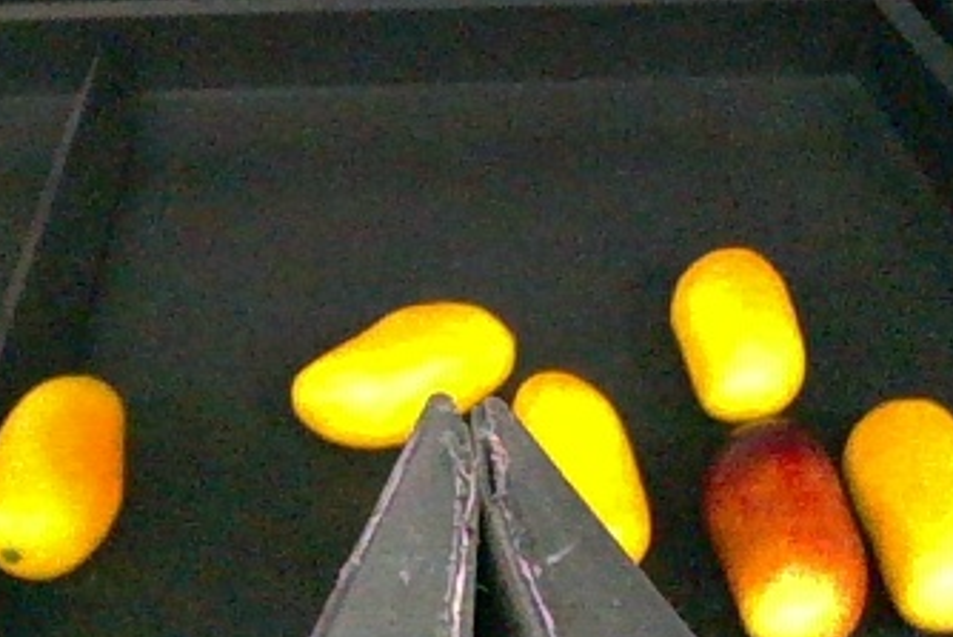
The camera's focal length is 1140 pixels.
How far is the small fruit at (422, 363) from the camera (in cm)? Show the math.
Physical span ≈ 12.2 cm
Edge pixels: (307, 424), (502, 323)
Span in pixels = √((502 - 307)² + (424 - 323)²) = 220 px
Depth = focal length · physical span / span in pixels = 1140 · 12.2 / 220 = 63.2 cm
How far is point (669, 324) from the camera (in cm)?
68.0
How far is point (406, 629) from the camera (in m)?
0.070
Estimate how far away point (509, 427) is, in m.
0.092
